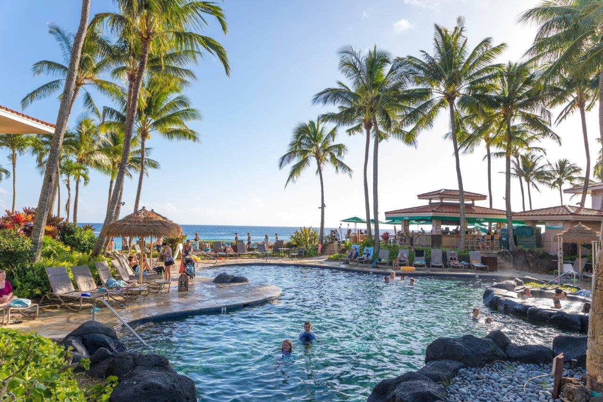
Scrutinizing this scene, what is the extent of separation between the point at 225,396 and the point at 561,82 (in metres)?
22.4

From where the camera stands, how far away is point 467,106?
20.7 meters

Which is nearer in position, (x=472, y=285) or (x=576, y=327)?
(x=576, y=327)

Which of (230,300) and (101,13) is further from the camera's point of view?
(101,13)

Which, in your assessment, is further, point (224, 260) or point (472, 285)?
point (224, 260)

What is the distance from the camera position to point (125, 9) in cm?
1151

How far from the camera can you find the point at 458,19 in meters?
21.5

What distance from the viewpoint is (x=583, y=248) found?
55.5 ft

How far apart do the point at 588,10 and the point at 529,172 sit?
32.2 meters

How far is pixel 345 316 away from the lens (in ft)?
31.9

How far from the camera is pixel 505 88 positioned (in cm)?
2262

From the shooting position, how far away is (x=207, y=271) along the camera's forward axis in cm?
1775

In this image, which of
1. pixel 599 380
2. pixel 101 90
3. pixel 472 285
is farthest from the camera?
pixel 101 90

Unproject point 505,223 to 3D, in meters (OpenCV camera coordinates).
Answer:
(14.56, 1.62, 25.68)

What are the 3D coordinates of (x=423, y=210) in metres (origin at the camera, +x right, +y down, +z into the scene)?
(7.70, 0.63, 22.80)

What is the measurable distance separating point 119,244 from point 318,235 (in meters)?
54.1

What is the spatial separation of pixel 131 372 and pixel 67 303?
5.22 metres

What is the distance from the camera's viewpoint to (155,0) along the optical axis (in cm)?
1109

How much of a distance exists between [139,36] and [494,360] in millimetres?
14524

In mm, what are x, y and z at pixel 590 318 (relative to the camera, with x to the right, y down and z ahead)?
(3612, 1470, 4509)

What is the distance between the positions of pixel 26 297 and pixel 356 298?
29.8 feet

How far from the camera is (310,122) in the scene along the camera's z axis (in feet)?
93.7

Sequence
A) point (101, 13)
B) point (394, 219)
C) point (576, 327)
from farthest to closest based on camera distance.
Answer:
point (394, 219), point (101, 13), point (576, 327)
